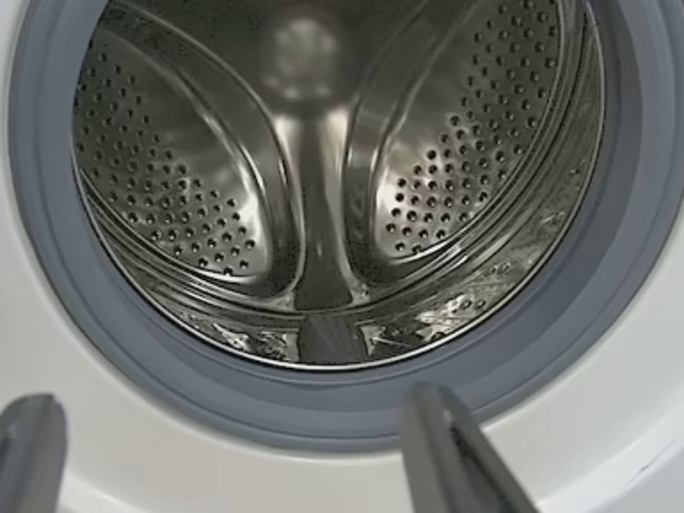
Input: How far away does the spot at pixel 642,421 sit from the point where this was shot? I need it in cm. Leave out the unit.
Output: 49.3
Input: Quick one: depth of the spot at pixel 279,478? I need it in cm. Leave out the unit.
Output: 48.6
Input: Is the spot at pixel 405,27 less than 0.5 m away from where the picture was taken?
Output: No.
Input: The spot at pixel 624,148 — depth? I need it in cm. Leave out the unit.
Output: 43.6
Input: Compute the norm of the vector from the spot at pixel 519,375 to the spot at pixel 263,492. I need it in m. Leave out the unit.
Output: 0.154
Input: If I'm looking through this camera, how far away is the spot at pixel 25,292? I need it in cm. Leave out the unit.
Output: 41.4
